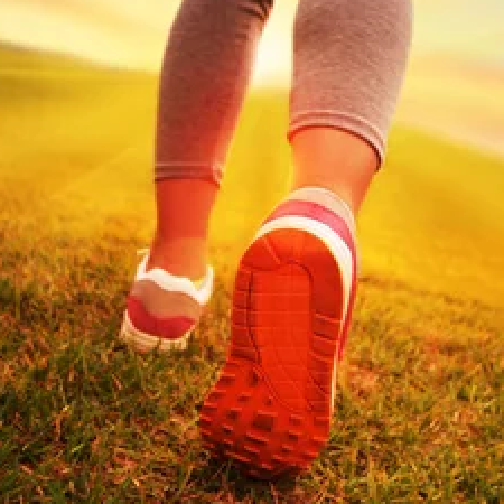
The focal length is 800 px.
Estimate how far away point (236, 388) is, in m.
0.60
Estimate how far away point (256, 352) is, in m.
0.59
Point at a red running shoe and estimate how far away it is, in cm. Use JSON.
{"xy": [285, 339], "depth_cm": 58.7}
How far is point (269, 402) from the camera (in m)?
0.59
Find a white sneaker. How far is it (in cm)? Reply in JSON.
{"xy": [164, 308], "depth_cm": 83.2}
